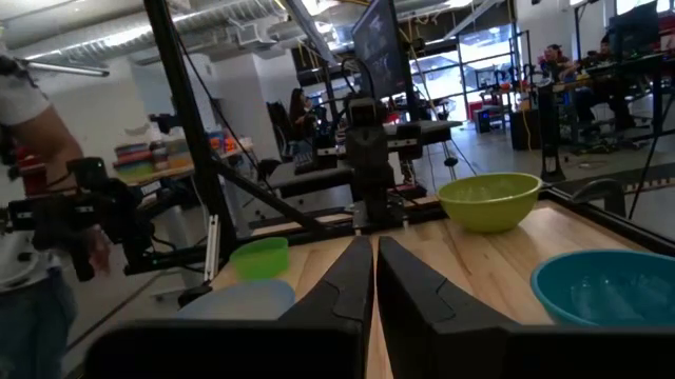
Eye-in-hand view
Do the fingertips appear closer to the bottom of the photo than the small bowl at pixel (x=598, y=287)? No.
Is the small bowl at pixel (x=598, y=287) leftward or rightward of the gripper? Right for the small bowl at pixel (x=598, y=287).
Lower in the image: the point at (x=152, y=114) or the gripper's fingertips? The gripper's fingertips are lower in the image.
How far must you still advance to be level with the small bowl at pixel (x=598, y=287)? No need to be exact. Estimated 21 cm.
